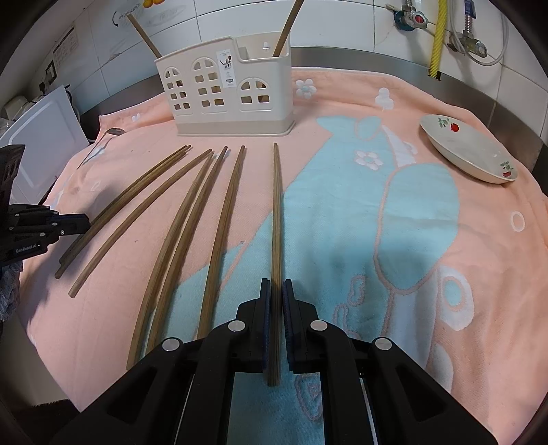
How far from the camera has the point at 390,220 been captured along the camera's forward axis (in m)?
0.153

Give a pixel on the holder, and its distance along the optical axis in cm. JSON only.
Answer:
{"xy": [226, 92], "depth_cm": 21.9}

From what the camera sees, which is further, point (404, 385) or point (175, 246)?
point (175, 246)

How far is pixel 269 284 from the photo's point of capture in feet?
0.397

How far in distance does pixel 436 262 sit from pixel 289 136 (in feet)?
0.730

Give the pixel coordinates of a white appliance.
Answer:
(38,144)

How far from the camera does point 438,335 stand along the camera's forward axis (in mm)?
91

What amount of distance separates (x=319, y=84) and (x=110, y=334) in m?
0.442

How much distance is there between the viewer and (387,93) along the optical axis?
0.911 ft

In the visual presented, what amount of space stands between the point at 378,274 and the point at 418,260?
37 millimetres

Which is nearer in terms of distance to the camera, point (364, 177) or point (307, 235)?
point (307, 235)

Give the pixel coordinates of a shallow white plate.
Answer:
(469,151)

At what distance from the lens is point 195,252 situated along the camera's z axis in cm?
15.4

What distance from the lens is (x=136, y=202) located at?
0.203 m

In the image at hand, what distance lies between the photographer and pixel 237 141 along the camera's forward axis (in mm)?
260

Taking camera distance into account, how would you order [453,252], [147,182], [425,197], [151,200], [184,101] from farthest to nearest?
[184,101] > [147,182] > [151,200] > [425,197] > [453,252]

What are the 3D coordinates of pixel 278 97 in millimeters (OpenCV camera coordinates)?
(6, -163, 216)

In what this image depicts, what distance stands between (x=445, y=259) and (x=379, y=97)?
0.317 m

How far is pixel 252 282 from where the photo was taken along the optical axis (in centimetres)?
13.5

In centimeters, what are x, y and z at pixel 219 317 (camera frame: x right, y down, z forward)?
(-3.4, 5.3, 12.2)
